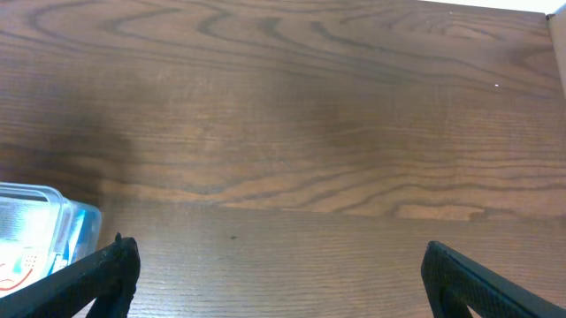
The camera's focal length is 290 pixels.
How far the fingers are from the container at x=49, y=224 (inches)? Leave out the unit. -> 11.8
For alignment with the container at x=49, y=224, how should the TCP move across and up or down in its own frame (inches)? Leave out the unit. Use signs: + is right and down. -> (-9.1, 4.3)
